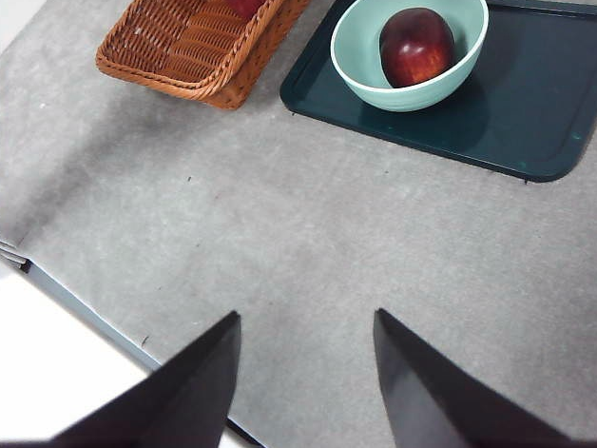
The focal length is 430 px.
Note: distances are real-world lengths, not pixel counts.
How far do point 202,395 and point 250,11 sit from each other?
0.435 meters

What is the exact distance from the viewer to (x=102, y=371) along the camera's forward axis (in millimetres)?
374

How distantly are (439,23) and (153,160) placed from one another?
307 mm

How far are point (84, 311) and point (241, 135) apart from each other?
0.226 meters

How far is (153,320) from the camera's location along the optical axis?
37.6 cm

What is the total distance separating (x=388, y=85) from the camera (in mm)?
378

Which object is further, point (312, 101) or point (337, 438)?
point (312, 101)

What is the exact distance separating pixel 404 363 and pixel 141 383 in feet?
0.176

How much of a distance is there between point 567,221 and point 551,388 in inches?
4.34

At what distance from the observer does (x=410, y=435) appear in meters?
0.092

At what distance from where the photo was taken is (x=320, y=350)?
31.3cm

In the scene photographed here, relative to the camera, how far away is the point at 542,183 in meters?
0.305

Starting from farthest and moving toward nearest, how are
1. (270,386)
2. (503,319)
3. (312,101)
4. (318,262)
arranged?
(312,101), (318,262), (270,386), (503,319)

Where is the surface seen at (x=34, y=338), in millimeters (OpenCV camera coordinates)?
(-252, 109, 416)

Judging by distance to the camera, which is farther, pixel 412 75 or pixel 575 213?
pixel 412 75

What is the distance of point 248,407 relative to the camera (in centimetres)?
31.5

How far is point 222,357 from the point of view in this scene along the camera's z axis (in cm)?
10.2

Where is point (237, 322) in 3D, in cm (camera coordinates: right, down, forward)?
(-1.7, 2.7, 11.6)

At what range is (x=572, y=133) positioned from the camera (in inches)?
12.01

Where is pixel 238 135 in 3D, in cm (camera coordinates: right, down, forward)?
(-6.1, -8.9, 43.1)

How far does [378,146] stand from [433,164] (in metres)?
0.050

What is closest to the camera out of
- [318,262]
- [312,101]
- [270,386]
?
[270,386]

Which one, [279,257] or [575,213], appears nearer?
[575,213]
